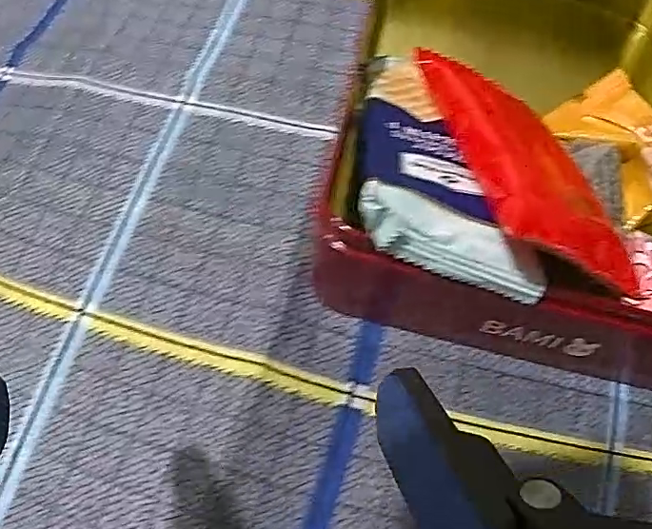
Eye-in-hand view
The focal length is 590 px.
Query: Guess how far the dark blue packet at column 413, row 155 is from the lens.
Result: Roughly 18.1 cm
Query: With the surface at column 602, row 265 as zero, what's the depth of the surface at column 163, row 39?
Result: Roughly 12.0 cm
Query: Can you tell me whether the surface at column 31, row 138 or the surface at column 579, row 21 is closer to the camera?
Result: The surface at column 31, row 138
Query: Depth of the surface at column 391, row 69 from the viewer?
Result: Roughly 23.1 cm
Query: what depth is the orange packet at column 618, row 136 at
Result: Roughly 22.0 cm
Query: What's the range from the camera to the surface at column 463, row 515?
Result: Roughly 8.1 cm
